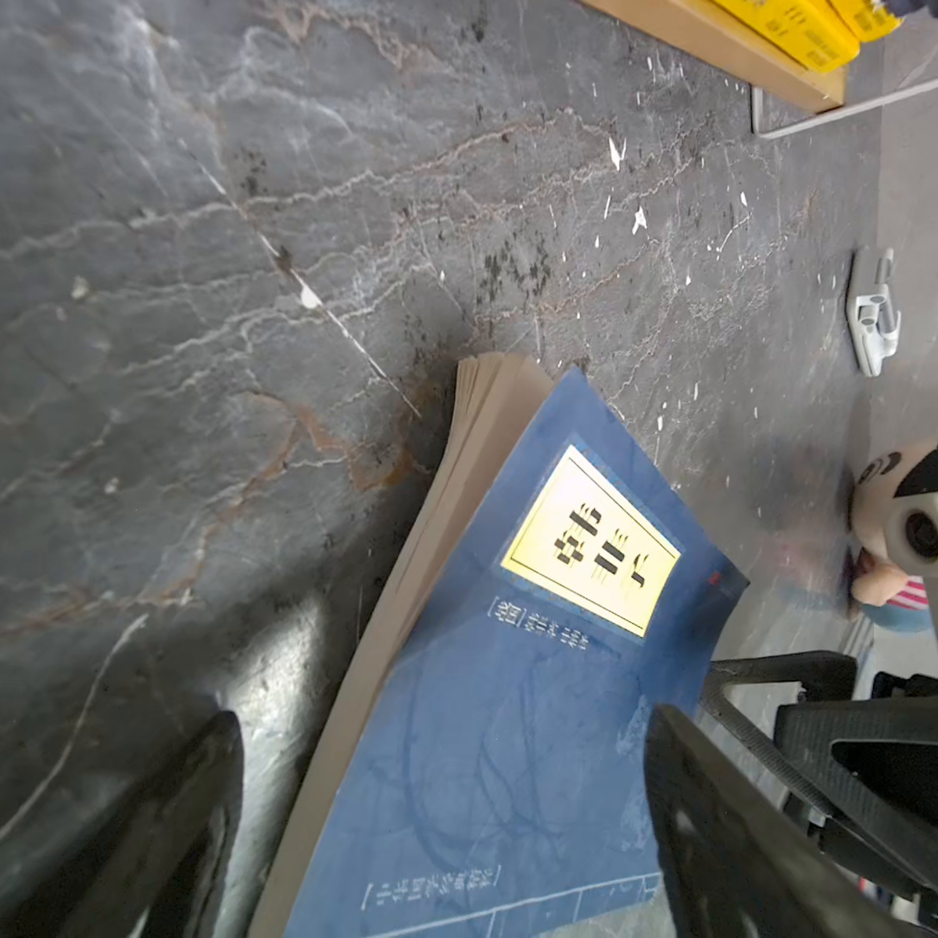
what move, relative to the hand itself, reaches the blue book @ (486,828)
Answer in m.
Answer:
0.011 right, 0.052 down, 0.016 forward
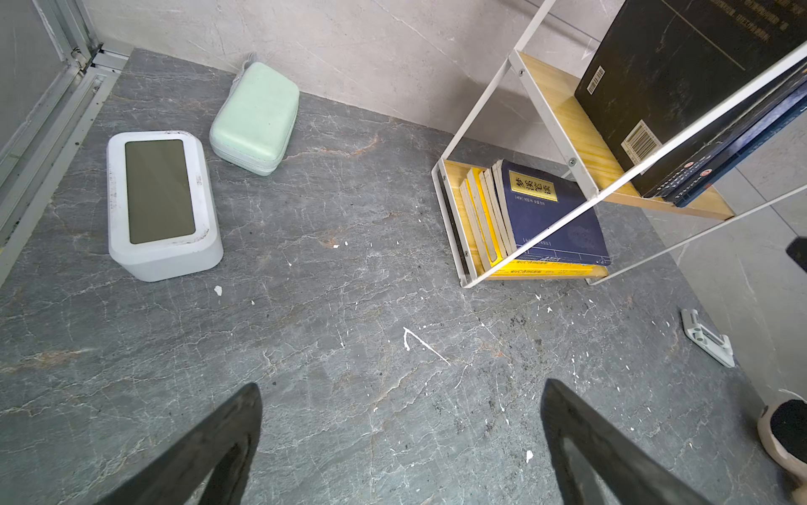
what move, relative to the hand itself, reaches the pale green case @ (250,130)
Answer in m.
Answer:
0.176 left, 0.046 up, 0.293 forward
